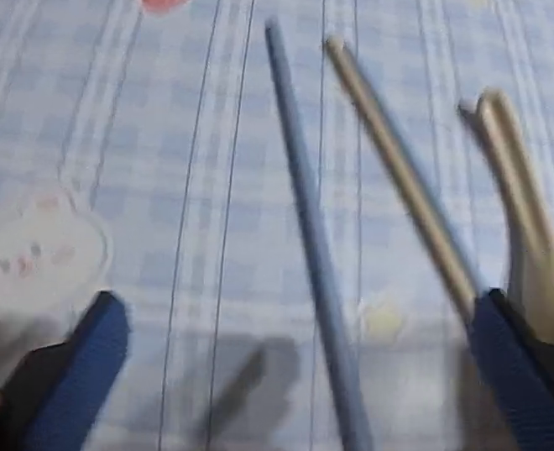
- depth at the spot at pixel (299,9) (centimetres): 23.2
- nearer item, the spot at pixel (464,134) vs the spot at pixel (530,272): spot at pixel (530,272)
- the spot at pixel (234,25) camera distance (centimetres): 22.3
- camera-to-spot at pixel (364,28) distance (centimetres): 23.4
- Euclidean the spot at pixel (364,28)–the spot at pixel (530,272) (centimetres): 13.7
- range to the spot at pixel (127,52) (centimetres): 21.0
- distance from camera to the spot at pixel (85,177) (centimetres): 18.8
